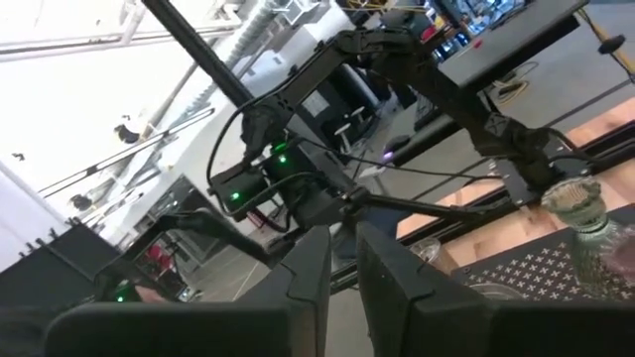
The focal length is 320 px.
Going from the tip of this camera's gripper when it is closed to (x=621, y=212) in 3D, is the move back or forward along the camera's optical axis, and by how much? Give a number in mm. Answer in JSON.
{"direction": "forward", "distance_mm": 198}

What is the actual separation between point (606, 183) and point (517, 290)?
0.354 m

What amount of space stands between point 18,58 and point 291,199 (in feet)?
9.248

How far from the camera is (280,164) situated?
1.521 feet

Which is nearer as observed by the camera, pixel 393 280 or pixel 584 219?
pixel 393 280

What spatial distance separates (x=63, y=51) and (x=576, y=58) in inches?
166.37

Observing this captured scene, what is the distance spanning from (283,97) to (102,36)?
3.108 metres

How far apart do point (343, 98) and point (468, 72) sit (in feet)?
12.484

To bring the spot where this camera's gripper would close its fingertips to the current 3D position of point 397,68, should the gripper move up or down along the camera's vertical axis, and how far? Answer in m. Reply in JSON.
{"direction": "up", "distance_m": 0.196}

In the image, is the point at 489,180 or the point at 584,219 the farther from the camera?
the point at 489,180

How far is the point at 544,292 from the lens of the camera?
299 millimetres

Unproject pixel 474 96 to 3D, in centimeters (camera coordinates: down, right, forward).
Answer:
(-14.4, 27.4, 54.9)

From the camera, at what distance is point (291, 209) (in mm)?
465

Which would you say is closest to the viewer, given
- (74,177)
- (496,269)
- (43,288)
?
(496,269)

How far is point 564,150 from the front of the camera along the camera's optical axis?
61.0 cm

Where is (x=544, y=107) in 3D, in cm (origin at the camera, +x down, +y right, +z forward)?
(-56.7, 177.7, 247.6)

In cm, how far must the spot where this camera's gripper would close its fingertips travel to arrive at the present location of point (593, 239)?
23.8

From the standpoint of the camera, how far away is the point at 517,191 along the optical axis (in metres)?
0.619

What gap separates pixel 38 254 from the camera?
1.988 metres

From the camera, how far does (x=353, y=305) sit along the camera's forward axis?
75.9 centimetres

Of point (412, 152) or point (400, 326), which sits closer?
point (400, 326)

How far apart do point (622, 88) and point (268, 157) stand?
256.2 cm

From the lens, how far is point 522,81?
312.1cm

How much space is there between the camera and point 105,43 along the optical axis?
2.803 meters

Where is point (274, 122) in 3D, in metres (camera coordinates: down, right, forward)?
(-0.083, -0.058, 0.458)

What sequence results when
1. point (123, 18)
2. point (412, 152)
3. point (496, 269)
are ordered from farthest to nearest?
1. point (123, 18)
2. point (412, 152)
3. point (496, 269)

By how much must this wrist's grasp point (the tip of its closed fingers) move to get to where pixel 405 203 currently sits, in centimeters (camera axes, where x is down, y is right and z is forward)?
(3.1, 18.1, 57.6)
